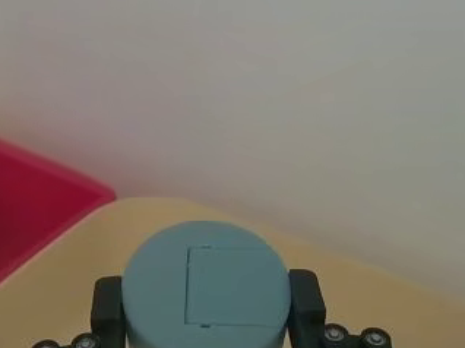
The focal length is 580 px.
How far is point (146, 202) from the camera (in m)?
0.383
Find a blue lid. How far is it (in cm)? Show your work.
Pixel: (205, 284)
Edges: (125, 309), (288, 309)
Apparent size = 288 − 125 = 163 px
Actual size ≈ 4.5 cm
Distance = focal length × actual size / apparent size = 580 × 4.5 / 163 = 16.0 cm
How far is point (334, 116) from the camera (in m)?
0.363
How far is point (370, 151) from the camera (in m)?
0.361
